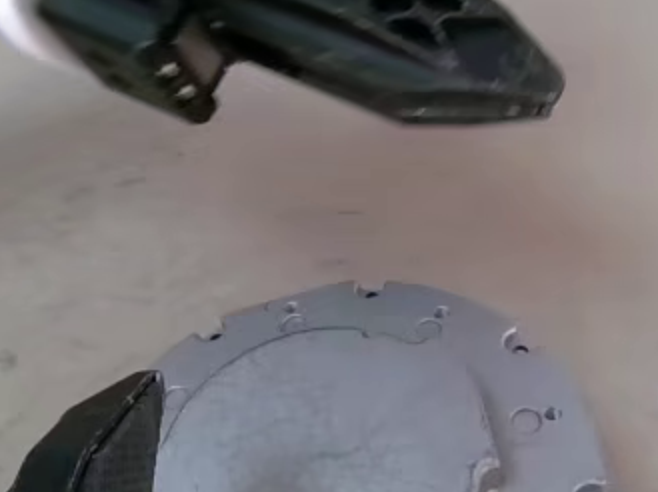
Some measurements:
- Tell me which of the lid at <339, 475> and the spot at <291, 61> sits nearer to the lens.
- The lid at <339, 475>
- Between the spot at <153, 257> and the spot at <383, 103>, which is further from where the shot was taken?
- The spot at <153, 257>
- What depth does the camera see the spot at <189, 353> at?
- 15 cm
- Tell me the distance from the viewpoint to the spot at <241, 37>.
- 15 cm
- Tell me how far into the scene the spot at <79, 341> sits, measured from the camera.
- 21 cm
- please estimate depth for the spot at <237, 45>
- 15 cm
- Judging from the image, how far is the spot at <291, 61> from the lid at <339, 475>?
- 7 cm
